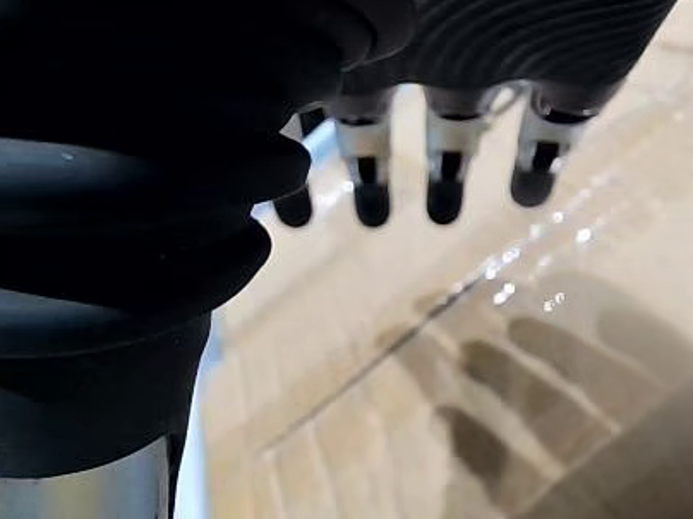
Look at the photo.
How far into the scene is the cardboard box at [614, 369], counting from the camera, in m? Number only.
0.146
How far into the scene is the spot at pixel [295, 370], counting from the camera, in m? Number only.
0.237
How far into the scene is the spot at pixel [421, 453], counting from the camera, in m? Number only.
0.169
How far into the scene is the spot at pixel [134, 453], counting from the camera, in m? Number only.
0.065
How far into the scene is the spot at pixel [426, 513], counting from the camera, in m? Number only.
0.154
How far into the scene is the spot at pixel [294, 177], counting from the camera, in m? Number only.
0.062
